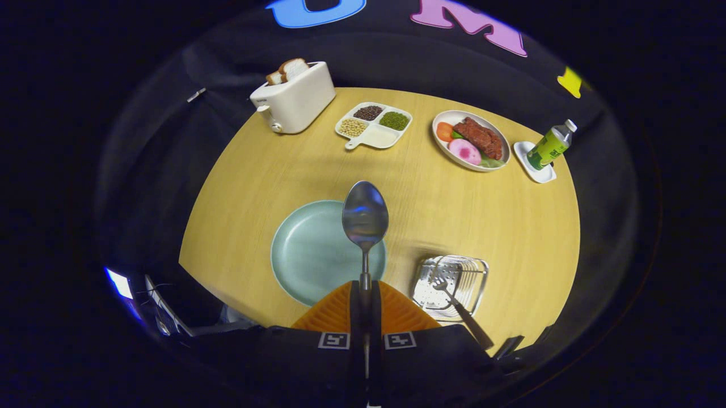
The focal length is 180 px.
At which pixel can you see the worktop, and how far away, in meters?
[431, 210], 0.313 meters

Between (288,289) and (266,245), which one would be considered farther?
(266,245)

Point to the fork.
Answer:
[457,306]

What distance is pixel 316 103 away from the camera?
0.41 meters

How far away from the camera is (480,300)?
22.8cm

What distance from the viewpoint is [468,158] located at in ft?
1.08

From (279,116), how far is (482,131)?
1.599 feet

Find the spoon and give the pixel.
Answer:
(365,217)

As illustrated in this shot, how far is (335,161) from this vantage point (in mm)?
382

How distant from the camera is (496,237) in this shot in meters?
0.28

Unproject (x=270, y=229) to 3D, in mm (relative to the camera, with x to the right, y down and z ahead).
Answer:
(-202, 55, 338)

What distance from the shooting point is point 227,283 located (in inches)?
11.85

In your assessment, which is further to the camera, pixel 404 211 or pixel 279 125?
pixel 279 125

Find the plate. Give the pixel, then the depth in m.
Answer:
(309,255), 0.301 m

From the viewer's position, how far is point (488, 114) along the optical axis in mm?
399

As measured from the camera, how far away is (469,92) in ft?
1.35

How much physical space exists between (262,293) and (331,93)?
0.63 m

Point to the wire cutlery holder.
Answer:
(454, 280)

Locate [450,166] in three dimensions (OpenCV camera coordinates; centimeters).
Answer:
(16.9, -9.6, 34.2)

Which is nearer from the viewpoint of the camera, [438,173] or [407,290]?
[407,290]

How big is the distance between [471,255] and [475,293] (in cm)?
8.2

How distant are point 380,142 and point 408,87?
0.33m
